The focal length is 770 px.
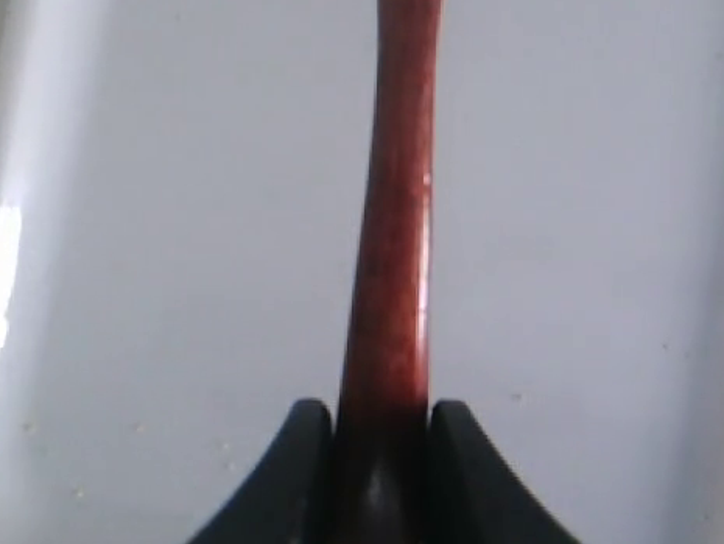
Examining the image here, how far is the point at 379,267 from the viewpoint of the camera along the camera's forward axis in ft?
0.356

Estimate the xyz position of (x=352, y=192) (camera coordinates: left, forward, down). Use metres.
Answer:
(0.002, 0.184, -0.019)

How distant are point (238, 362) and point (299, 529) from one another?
0.350 feet

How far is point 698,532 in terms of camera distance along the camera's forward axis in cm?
17.7

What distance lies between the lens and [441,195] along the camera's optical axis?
183mm

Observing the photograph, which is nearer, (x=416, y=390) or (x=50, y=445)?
(x=416, y=390)

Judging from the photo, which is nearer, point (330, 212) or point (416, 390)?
point (416, 390)

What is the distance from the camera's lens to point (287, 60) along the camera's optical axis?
0.610 feet

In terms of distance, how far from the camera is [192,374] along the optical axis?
7.33 inches

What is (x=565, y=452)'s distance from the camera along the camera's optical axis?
18.0cm

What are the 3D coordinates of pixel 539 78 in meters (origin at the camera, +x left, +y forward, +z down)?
(-0.042, 0.182, -0.046)

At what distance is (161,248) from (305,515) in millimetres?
116

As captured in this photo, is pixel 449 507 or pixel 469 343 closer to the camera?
pixel 449 507

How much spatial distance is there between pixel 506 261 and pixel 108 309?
96mm

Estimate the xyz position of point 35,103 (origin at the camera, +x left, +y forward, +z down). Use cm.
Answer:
(7.7, 18.4, -4.0)

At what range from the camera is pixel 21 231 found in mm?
185

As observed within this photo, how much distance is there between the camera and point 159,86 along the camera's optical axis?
18.8cm

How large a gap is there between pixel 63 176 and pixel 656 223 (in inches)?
5.60

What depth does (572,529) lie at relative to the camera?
17.9cm

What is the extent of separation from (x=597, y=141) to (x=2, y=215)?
0.141m

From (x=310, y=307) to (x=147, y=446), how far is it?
5.1cm
